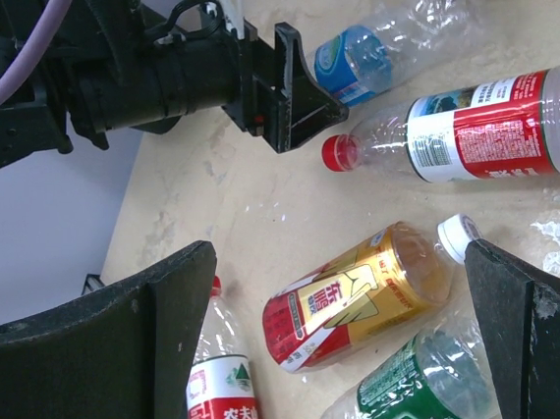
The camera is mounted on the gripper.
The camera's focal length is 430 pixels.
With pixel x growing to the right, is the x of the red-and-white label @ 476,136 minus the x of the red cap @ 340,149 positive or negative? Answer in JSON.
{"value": "positive"}
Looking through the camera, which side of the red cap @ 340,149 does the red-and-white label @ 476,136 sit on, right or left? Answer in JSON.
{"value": "right"}
